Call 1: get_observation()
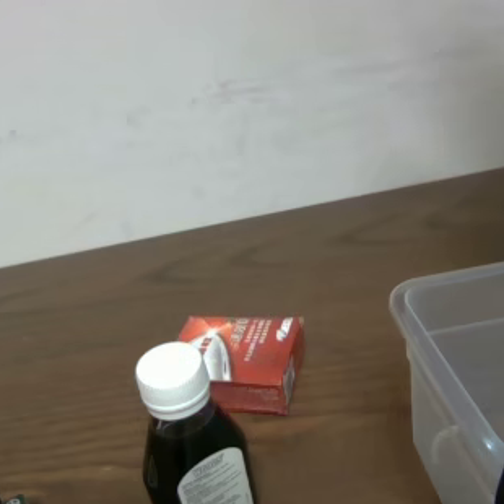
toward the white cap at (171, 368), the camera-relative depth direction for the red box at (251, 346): closer
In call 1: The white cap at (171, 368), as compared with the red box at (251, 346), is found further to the left in the image.
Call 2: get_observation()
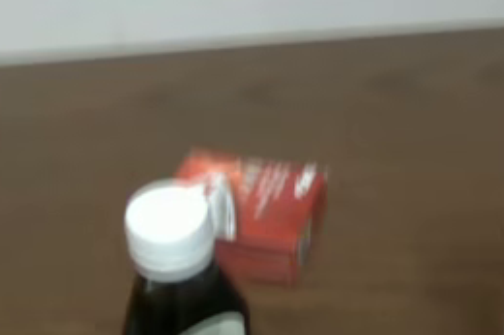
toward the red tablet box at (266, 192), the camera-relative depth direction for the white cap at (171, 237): farther
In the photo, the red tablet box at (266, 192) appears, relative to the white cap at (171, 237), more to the right.
